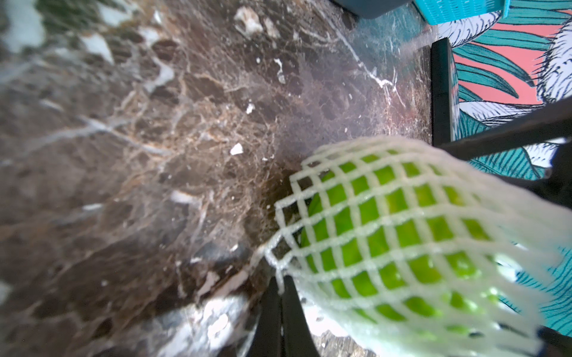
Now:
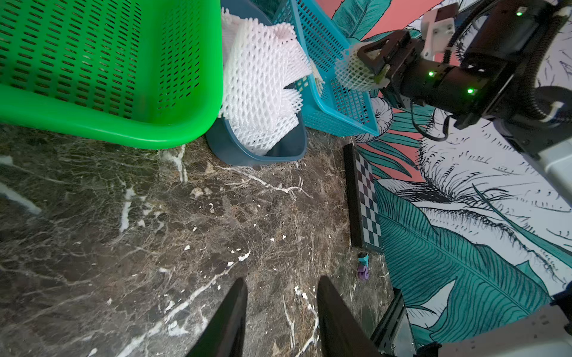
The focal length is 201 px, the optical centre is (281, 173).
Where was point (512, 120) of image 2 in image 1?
moved
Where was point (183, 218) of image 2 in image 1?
[222, 74]
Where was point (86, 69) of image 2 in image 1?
out of view
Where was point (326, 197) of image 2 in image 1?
[415, 111]
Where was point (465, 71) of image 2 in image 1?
moved
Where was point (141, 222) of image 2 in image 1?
[98, 43]
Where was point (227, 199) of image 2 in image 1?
[305, 63]
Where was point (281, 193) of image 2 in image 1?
[376, 85]
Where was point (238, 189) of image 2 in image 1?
[322, 50]
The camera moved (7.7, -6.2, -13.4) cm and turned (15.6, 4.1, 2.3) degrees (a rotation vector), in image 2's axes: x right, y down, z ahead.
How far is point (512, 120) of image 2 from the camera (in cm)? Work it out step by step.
In image 1: it moved, so can't triangulate
Estimated depth ≈ 23.7 cm
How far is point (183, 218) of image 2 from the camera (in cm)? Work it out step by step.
In image 1: (222, 74)
Lens distortion: small, but non-square pixels can throw off triangulation
Estimated depth ≈ 22.5 cm
